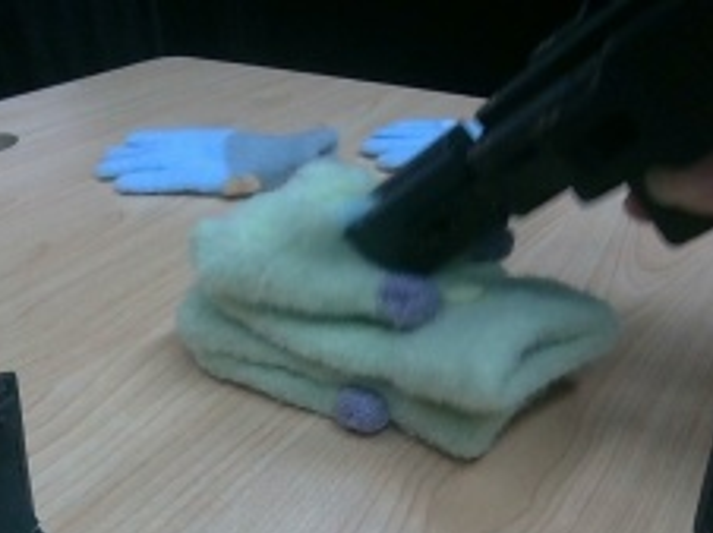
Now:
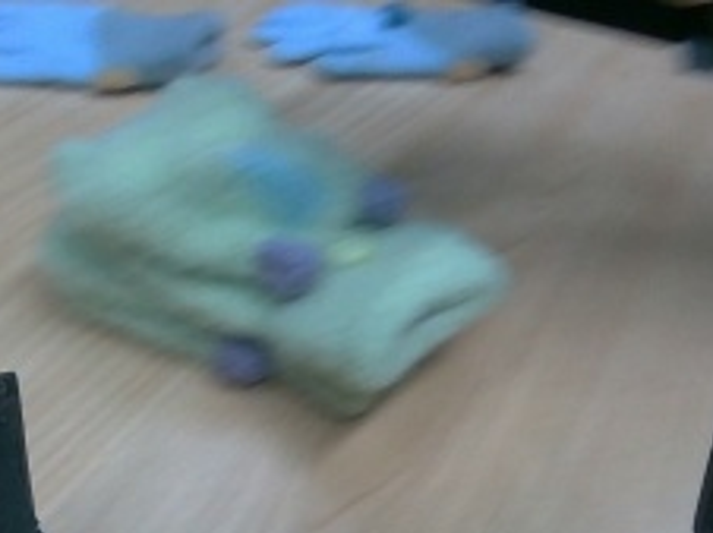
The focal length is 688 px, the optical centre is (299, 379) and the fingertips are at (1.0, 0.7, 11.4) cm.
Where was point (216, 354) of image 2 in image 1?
[339, 403]
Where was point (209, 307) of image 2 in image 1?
[334, 350]
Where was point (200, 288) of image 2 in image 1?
[325, 334]
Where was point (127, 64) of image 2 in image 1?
[255, 172]
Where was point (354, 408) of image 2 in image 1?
[474, 449]
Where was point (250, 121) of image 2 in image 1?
[362, 185]
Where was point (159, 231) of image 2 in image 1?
[285, 282]
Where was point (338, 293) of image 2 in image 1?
[454, 323]
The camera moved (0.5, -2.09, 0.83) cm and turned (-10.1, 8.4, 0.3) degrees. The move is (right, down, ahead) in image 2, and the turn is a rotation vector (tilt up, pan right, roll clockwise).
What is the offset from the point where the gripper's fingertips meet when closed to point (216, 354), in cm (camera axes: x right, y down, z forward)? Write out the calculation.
Match in image 1: (339, 403)
Lens distortion: small
Corrected for the turn = (339, 403) rotated by (10.1, -8.4, -0.3) degrees = (237, 281)
Shift in y = 281 - 354 = -73 px
Pixels from centre = 281 - 379 = -98 px
Depth = (focal length · move down - pixels from centre · move ahead) / shift = (688 · (-2.09) - (-98) · 0.83) / (-73) = (-1437.92 - (-81.34)) / (-73) = -1356.58 / (-73) = 18.6 cm
Right of the camera = (x - centre x) · depth / focal length = (216 - 299) · 18.6 / 688 = -2.2 cm
Down from the camera = (y - centre y) · depth / focal length = (354 - 379) · 18.6 / 688 = -0.7 cm
From the fingertips = (right, down, depth) - fingertips = (-2.2, -0.7, 18.6) - (1.0, 0.7, 11.4) = (-3.2, -1.4, 7.2) cm
Is that point where the fingertips would close? no
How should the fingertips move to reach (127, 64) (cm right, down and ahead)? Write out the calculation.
Match in image 1: (255, 172)
Lens distortion: small
Corrected for the turn = (255, 172) rotated by (10.1, -8.4, -0.3) degrees = (143, 25)
Shift in y = 25 - 64 = -39 px
Pixels from centre = 25 - 379 = -354 px
Depth = (focal length · move down - pixels from centre · move ahead) / shift = (688 · (-2.09) - (-354) · 0.83) / (-39) = (-1437.92 - (-293.82)) / (-39) = -1144.1 / (-39) = 29.3 cm
Right of the camera = (x - centre x) · depth / focal length = (127 - 299) · 29.3 / 688 = -7.3 cm
Down from the camera = (y - centre y) · depth / focal length = (64 - 379) · 29.3 / 688 = -13.4 cm
From the fingertips = (right, down, depth) - fingertips = (-7.3, -13.4, 29.3) - (1.0, 0.7, 11.4) = (-8.3, -14.1, 17.9) cm
Is that point where the fingertips would close? no
